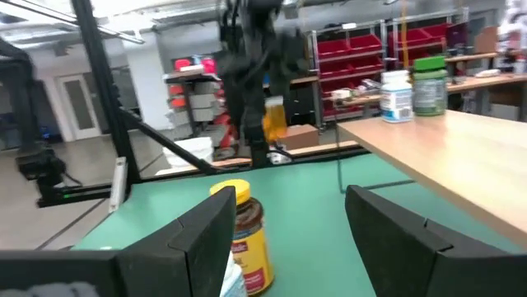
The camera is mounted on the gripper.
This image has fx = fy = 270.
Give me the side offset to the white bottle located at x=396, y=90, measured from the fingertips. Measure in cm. From here, 19.3 centimeters to the right.
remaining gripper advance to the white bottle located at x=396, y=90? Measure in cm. 32.1 centimeters ahead.
